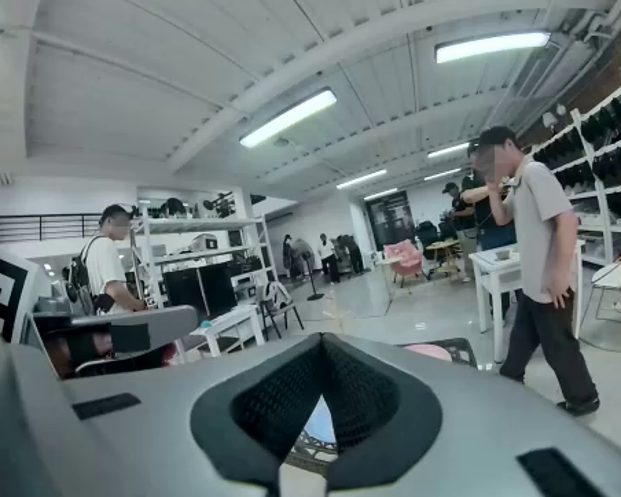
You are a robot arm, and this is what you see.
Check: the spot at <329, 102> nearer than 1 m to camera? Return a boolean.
False
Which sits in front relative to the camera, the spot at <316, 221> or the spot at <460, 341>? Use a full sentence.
Comparing the spot at <316, 221> and the spot at <460, 341>, the smaller distance from the camera belongs to the spot at <460, 341>.
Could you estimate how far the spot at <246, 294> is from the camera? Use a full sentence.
The photo places the spot at <246, 294> at a depth of 3.17 m.
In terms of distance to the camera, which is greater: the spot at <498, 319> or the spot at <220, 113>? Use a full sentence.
For the spot at <498, 319> versus the spot at <220, 113>, the deeper object is the spot at <220, 113>.
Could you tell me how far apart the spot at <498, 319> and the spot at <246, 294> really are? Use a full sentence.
The direct distance between the spot at <498, 319> and the spot at <246, 294> works out to 3.10 m.
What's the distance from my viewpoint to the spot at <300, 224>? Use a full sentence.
The photo places the spot at <300, 224> at a depth of 5.88 m.
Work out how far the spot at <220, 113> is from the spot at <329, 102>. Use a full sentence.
The segment joining the spot at <220, 113> and the spot at <329, 102> has a length of 1.20 m.
